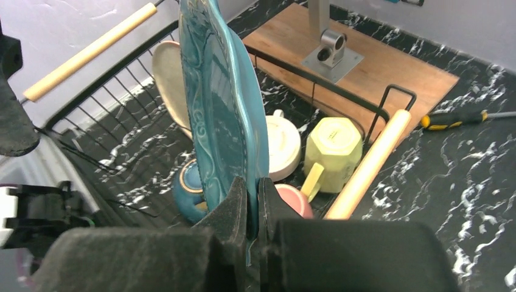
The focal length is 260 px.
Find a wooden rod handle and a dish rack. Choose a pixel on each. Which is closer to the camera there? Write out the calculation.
Wooden rod handle: at (352, 194), depth ≈ 24.0 cm
Dish rack: at (128, 152), depth ≈ 55.6 cm
Compare the depths: 24.0 < 55.6
Closer: wooden rod handle
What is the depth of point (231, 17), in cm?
74.1
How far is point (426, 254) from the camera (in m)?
0.032
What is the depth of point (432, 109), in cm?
48.9
